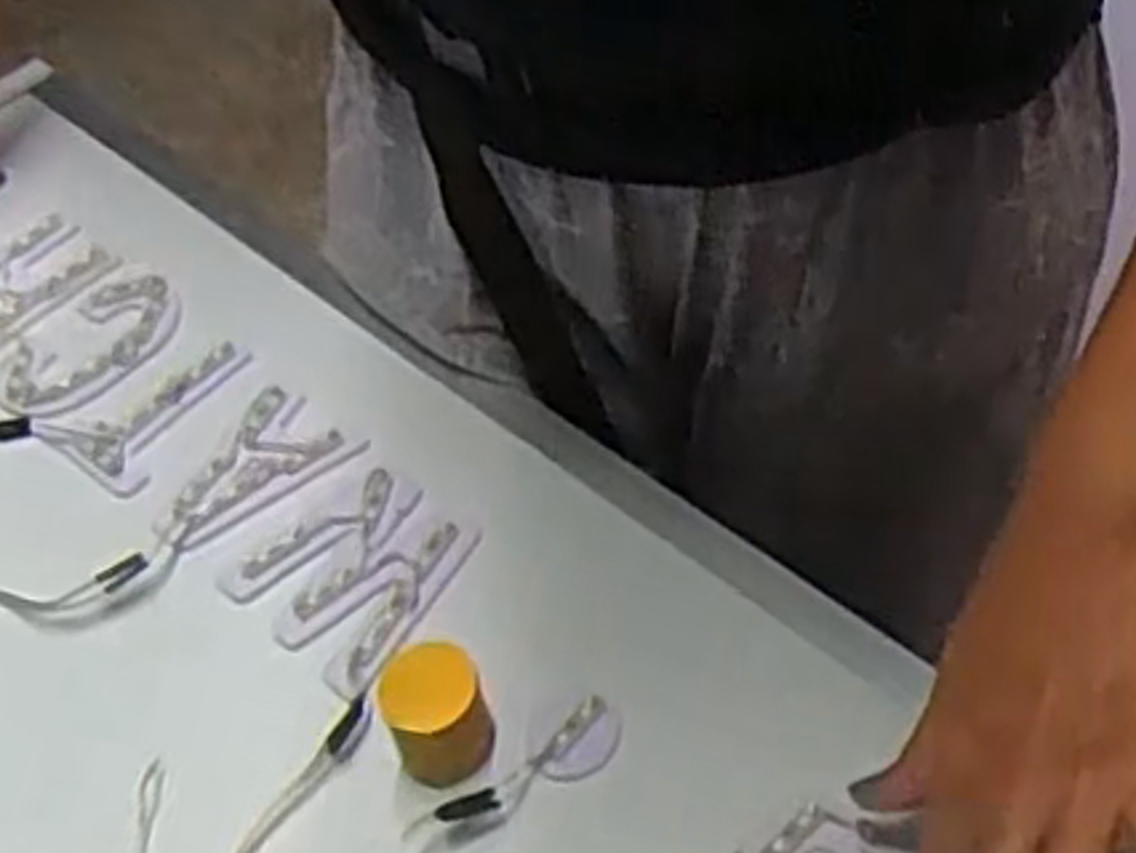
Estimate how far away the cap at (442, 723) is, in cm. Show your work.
Edges: (434, 640), (435, 789)
Real span ≈ 5.2 cm
Apparent span = sqrt((435 - 434)^2 + (789 - 640)^2) = 149 px
Focal length ≈ 1540 px
Depth = focal length * real span / apparent span = 1540 * 5.2 / 149 = 53.7 cm
